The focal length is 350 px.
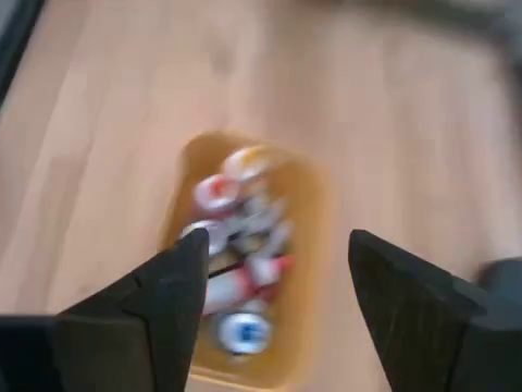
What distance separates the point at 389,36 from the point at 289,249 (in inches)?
16.57

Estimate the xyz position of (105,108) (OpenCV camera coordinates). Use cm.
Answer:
(-17.1, -9.7, 37.8)

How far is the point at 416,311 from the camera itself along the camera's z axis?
75 mm

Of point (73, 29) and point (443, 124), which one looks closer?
point (73, 29)

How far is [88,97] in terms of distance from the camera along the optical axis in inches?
14.80

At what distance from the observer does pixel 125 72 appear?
0.40 m

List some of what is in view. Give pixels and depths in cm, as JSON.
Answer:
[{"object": "bin", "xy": [308, 222], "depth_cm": 35.3}]

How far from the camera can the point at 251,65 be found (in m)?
0.47

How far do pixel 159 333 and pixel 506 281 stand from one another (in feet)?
1.60

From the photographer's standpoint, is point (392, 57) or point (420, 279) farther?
point (392, 57)

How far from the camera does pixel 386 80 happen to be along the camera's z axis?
537mm

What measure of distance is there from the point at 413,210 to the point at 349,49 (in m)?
0.26

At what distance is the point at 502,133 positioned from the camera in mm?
575

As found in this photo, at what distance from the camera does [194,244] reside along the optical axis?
9.5 centimetres

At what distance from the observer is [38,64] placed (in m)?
0.37

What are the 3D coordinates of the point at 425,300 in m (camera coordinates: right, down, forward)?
(0.033, 0.021, 0.072)

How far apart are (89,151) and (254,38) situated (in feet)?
0.90

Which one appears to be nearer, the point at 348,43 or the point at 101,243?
the point at 101,243
